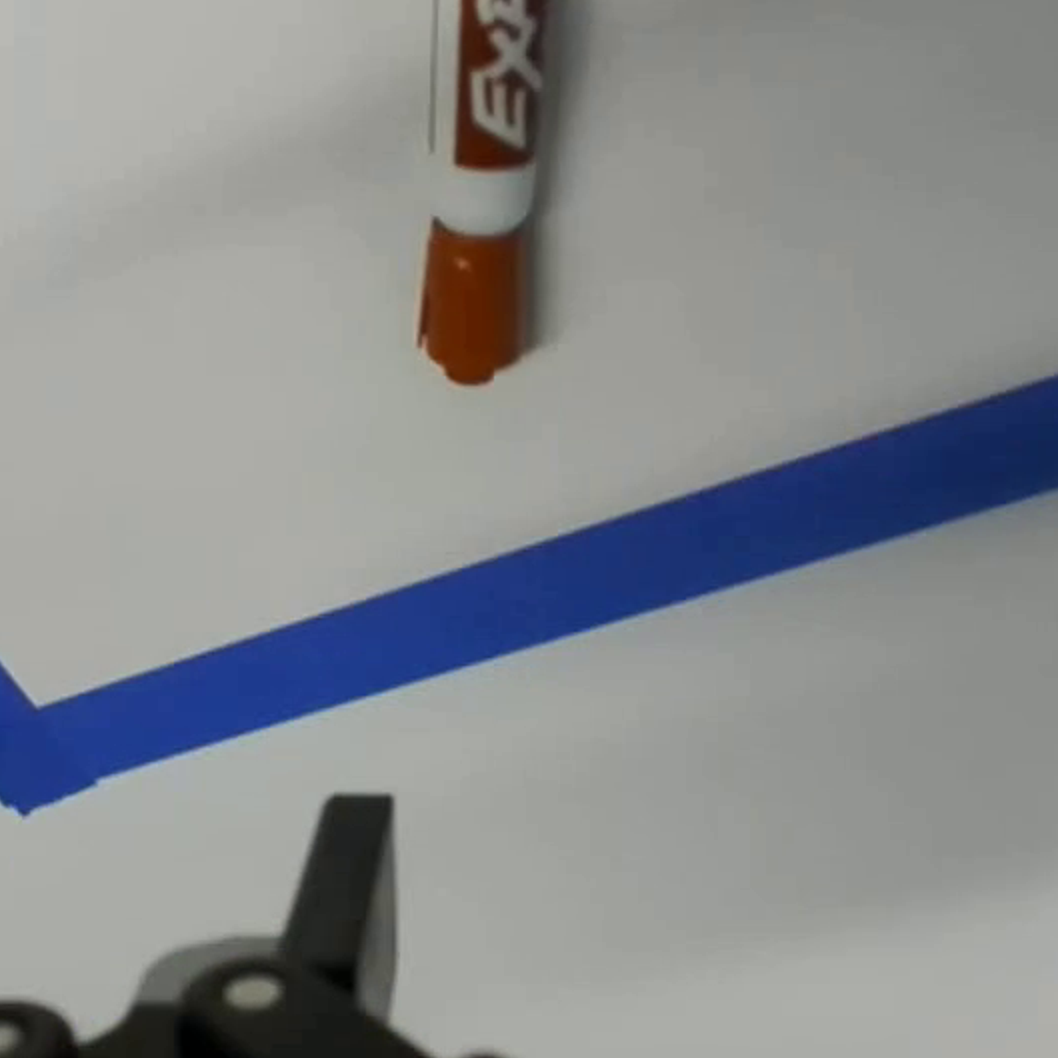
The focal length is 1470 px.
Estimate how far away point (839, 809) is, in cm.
33.4
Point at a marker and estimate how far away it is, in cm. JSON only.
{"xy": [481, 267], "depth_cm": 23.9}
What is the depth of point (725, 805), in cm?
33.5
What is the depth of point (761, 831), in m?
0.340
